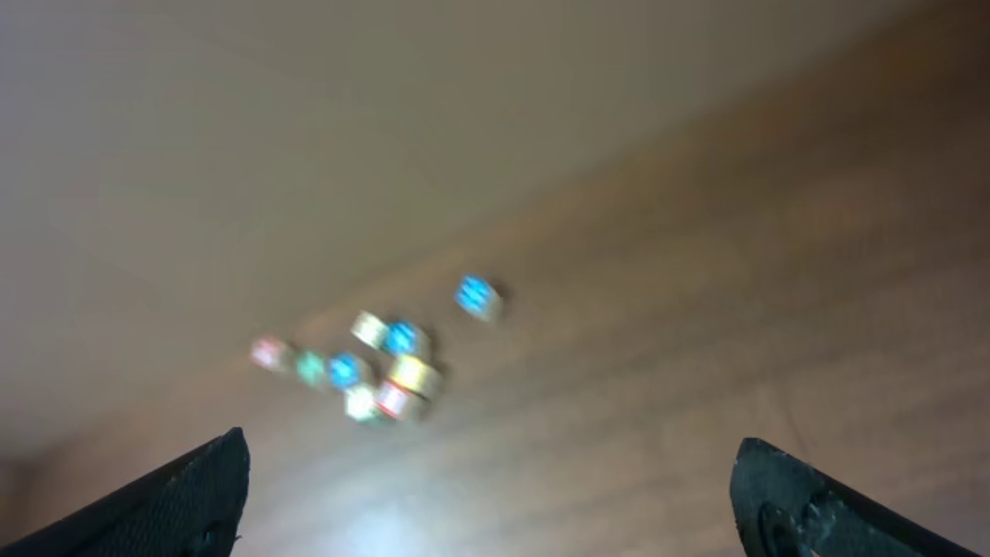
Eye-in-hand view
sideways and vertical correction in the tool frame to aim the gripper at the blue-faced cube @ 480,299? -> The gripper should go 1.4 cm left and 17.5 cm down.
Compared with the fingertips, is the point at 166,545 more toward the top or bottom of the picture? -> The point at 166,545 is closer to the bottom edge than the fingertips.
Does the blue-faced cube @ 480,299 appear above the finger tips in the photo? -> Yes.
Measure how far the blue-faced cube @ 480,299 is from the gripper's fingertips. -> 44.6 cm away.
